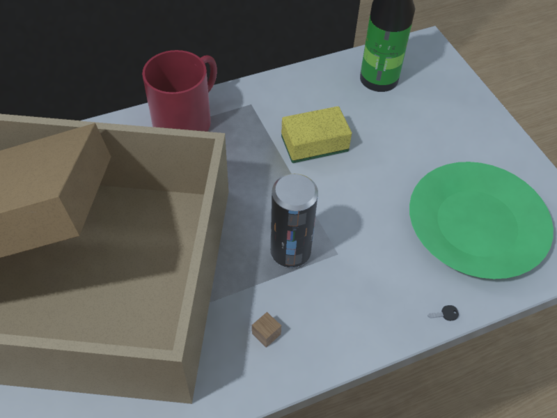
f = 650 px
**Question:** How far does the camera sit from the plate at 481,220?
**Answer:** 87.8 centimetres

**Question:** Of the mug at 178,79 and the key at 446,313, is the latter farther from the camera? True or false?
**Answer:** False

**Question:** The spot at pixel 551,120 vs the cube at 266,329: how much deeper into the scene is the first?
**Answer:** 124.7 centimetres

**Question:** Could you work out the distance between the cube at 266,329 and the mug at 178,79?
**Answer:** 41.3 centimetres

